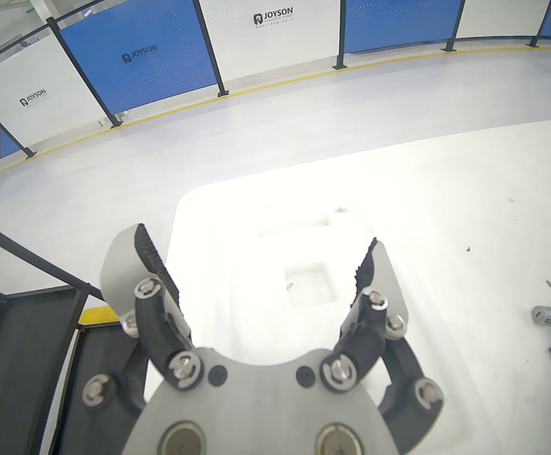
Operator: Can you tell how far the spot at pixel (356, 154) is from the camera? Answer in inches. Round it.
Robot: 15in
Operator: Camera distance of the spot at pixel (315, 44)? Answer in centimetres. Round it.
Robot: 215cm
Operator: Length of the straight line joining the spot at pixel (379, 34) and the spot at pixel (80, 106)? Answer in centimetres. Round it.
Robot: 359cm
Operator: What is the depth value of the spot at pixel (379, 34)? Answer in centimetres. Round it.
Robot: 213cm
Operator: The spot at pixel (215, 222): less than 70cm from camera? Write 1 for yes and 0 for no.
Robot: 1
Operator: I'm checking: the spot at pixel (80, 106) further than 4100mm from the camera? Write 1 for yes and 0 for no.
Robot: 0
